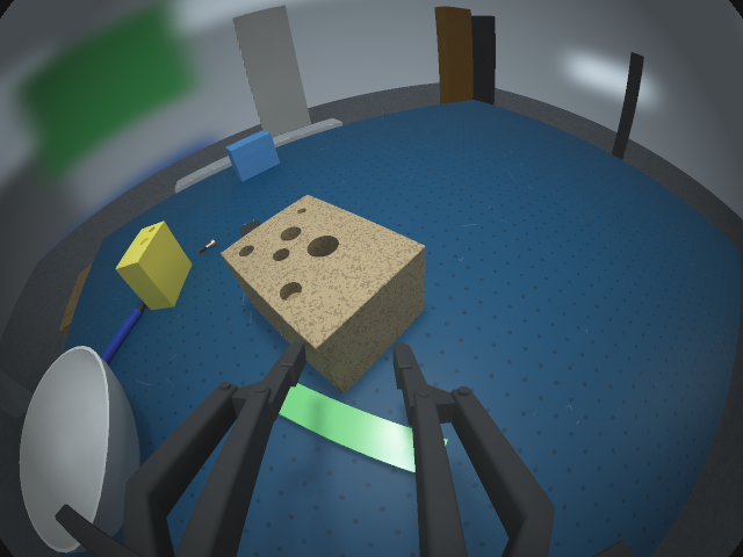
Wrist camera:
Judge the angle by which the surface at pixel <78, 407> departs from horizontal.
48°
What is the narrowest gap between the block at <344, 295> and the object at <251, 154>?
29 centimeters
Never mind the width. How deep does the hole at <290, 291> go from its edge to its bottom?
1 centimeter
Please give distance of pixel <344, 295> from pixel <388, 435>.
9 centimeters
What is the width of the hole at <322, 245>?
2 centimeters
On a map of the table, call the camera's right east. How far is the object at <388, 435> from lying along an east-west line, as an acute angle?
23°
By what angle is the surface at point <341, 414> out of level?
0°
